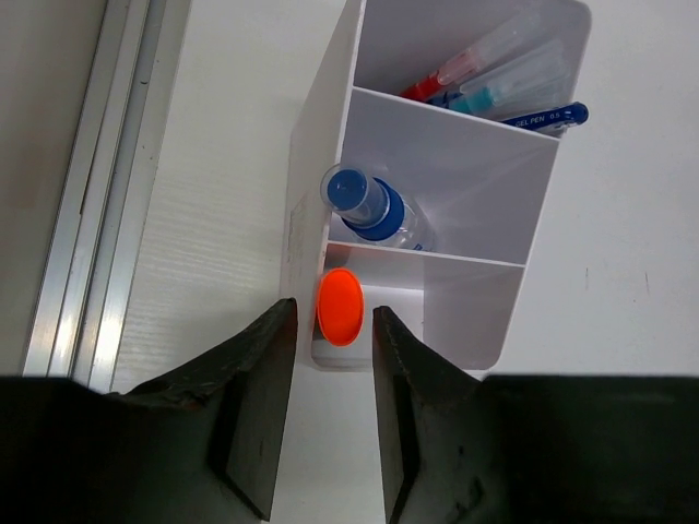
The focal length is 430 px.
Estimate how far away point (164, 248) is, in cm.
22.5
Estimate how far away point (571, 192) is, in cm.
32.9
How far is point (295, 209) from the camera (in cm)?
22.0
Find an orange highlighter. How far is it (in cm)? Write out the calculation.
Position in the image: (341, 297)
Opposite edges: (339, 269), (339, 345)
Apparent size = 345 - 269 = 76 px
True size ≈ 2.5 cm
Depth = focal length × true size / apparent size = 430 × 2.5 / 76 = 14.1 cm
